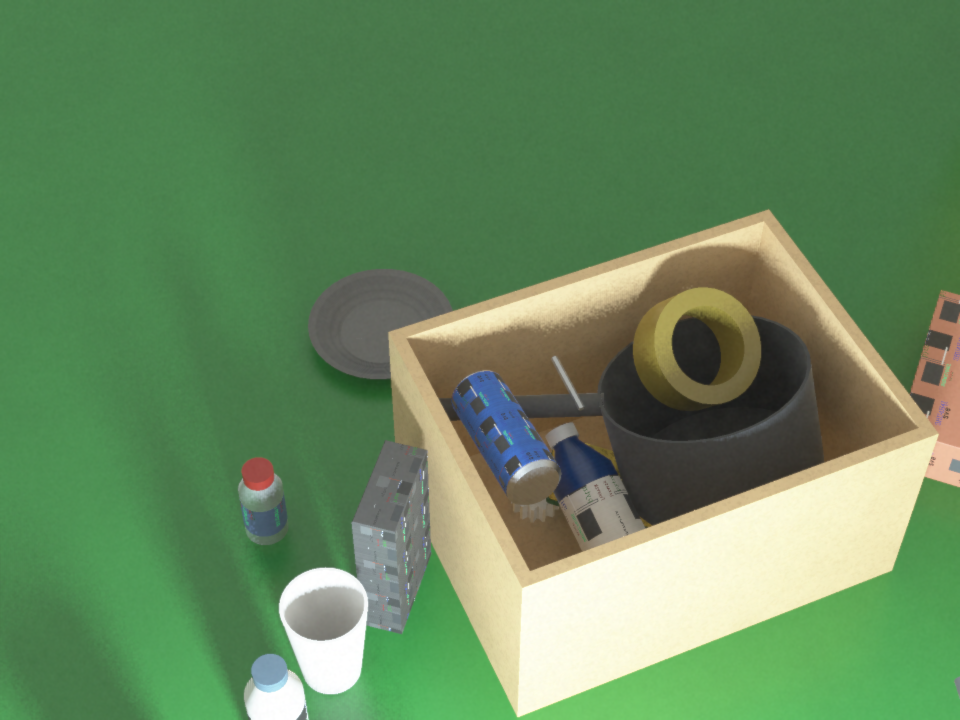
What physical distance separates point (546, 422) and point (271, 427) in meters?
0.29

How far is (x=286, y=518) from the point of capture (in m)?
1.68

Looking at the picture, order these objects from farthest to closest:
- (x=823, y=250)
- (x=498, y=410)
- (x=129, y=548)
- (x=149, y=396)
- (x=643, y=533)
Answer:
(x=823, y=250) → (x=149, y=396) → (x=129, y=548) → (x=498, y=410) → (x=643, y=533)

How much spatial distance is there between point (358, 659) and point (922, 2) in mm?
1210

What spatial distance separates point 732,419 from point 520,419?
11.07 inches

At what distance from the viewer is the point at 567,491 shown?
1.59m

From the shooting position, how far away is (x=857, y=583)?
165.0cm

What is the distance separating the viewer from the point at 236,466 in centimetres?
174.0

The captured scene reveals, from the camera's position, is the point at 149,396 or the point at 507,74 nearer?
the point at 149,396

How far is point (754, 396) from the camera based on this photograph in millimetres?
1701

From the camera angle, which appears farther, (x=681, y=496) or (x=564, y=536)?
(x=564, y=536)

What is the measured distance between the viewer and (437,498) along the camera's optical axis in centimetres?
159.0

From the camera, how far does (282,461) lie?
1.74 m

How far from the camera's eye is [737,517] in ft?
4.76

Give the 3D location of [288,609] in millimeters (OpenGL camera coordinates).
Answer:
(-171, -223, -1525)

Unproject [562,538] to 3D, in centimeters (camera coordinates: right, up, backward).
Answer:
(8.1, -17.6, -168.0)

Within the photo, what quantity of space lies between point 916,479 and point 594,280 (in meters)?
0.35
